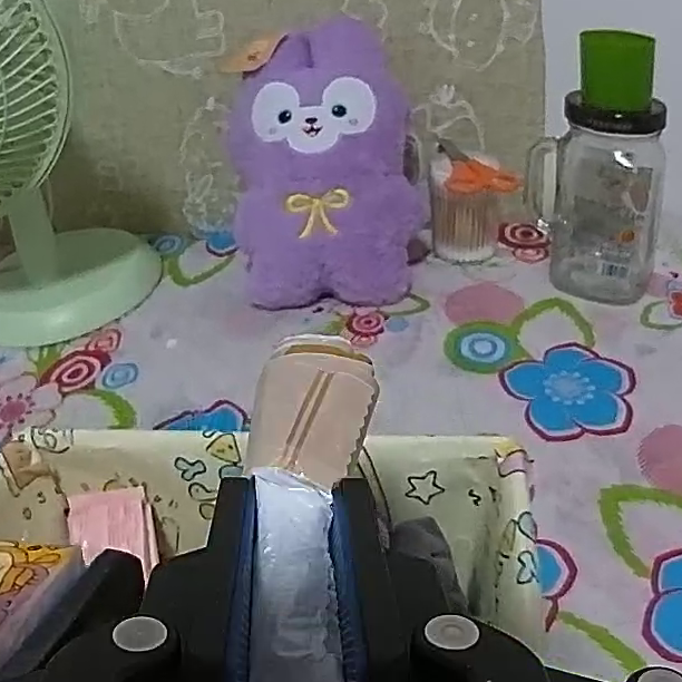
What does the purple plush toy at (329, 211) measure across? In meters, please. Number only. 0.121
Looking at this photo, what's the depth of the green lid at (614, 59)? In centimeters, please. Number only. 38.0
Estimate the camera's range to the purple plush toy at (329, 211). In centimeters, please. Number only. 47.2
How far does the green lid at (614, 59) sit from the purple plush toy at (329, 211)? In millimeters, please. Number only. 221
